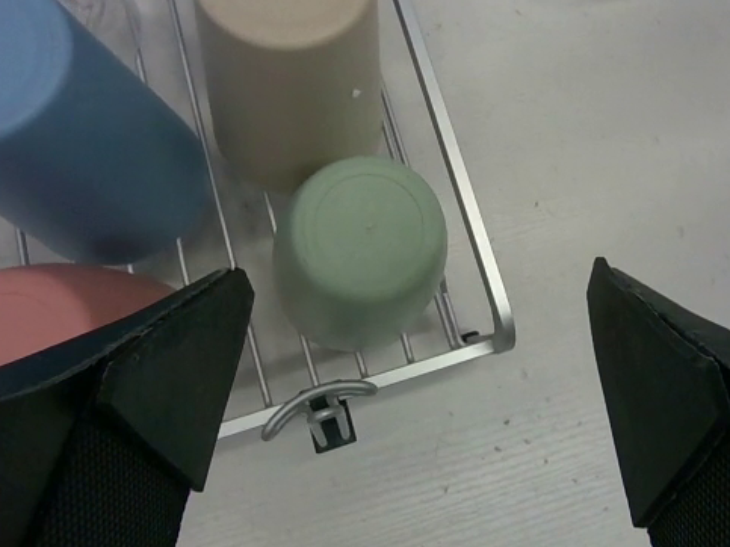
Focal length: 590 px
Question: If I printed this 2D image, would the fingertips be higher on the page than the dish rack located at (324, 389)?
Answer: yes

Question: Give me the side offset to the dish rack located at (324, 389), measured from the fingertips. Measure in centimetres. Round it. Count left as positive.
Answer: 4

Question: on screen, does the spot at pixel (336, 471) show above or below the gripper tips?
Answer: below

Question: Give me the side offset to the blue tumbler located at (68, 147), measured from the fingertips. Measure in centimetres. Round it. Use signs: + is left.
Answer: 11

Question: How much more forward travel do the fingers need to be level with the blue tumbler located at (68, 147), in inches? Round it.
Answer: 2

